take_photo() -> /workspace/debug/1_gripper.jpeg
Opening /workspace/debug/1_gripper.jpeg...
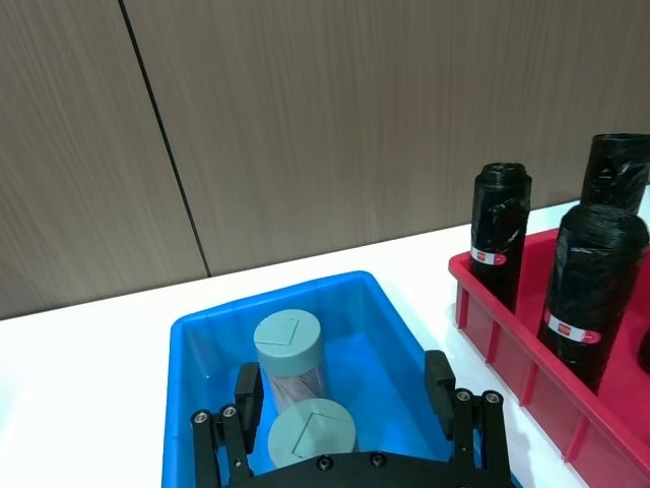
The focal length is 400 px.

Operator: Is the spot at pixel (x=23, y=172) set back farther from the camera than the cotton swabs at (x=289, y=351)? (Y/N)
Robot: Y
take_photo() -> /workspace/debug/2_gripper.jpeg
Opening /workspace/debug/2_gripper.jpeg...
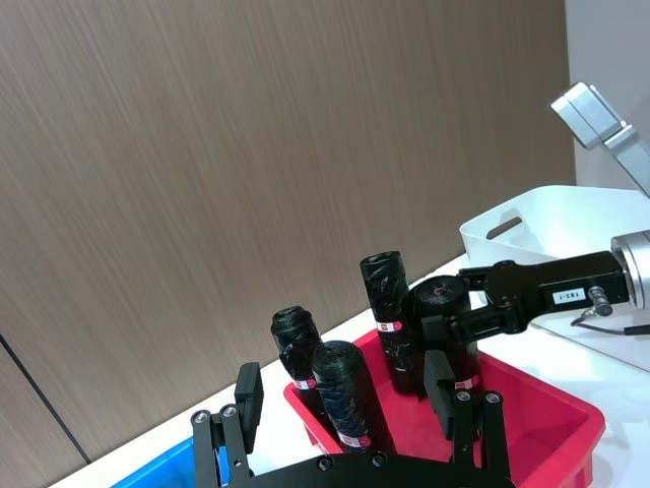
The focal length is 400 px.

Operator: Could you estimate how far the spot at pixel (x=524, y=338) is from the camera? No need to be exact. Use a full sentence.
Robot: Looking through the camera, the spot at pixel (x=524, y=338) is about 50 centimeters away.
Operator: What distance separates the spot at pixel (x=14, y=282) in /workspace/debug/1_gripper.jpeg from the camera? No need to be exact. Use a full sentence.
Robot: The distance between the lens and the spot at pixel (x=14, y=282) in /workspace/debug/1_gripper.jpeg is 46 centimeters.
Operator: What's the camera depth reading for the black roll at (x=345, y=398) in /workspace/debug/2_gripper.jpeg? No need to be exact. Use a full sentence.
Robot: Looking through the camera, the black roll at (x=345, y=398) in /workspace/debug/2_gripper.jpeg is about 29 centimeters away.
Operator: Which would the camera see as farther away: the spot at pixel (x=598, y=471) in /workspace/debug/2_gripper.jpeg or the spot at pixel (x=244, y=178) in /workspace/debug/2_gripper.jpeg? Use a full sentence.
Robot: Of the spot at pixel (x=598, y=471) in /workspace/debug/2_gripper.jpeg and the spot at pixel (x=244, y=178) in /workspace/debug/2_gripper.jpeg, the one farther from the camera is the spot at pixel (x=244, y=178) in /workspace/debug/2_gripper.jpeg.
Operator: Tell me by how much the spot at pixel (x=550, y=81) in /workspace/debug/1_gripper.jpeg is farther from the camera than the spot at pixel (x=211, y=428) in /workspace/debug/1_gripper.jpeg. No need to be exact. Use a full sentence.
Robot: Depth-wise, the spot at pixel (x=550, y=81) in /workspace/debug/1_gripper.jpeg exceeds the spot at pixel (x=211, y=428) in /workspace/debug/1_gripper.jpeg by 34 centimeters.
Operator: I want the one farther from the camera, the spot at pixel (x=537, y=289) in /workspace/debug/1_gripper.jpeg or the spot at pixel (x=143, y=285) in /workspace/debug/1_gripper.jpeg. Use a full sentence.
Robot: In terms of distance to the camera, between the spot at pixel (x=537, y=289) in /workspace/debug/1_gripper.jpeg and the spot at pixel (x=143, y=285) in /workspace/debug/1_gripper.jpeg the larger belongs to the spot at pixel (x=143, y=285) in /workspace/debug/1_gripper.jpeg.
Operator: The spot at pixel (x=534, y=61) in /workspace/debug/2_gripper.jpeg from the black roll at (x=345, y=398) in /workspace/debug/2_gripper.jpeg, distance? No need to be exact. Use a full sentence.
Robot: The 3D distance between the spot at pixel (x=534, y=61) in /workspace/debug/2_gripper.jpeg and the black roll at (x=345, y=398) in /workspace/debug/2_gripper.jpeg comes to 72 centimeters.
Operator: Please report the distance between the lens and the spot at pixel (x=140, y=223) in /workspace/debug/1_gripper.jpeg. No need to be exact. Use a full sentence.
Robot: The spot at pixel (x=140, y=223) in /workspace/debug/1_gripper.jpeg appears at a camera distance of 46 centimeters.
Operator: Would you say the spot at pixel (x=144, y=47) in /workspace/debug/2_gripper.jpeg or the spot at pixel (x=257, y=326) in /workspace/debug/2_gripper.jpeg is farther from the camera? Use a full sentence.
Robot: When the spot at pixel (x=144, y=47) in /workspace/debug/2_gripper.jpeg and the spot at pixel (x=257, y=326) in /workspace/debug/2_gripper.jpeg are compared by camera distance, the farther is the spot at pixel (x=257, y=326) in /workspace/debug/2_gripper.jpeg.
